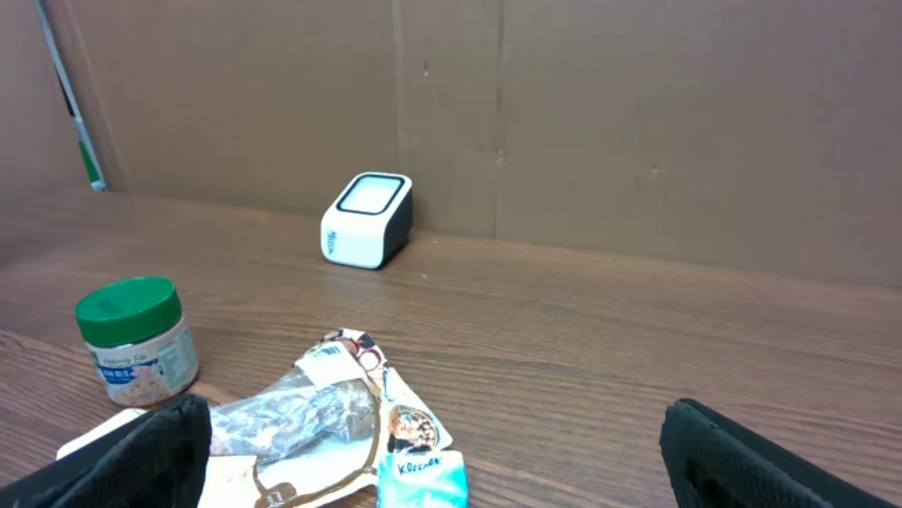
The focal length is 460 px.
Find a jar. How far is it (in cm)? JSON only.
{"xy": [130, 318], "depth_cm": 32.6}
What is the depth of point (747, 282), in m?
0.532
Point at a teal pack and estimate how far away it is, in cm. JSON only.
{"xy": [420, 477], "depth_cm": 26.6}
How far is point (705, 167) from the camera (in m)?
0.533
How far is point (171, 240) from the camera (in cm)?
66.8
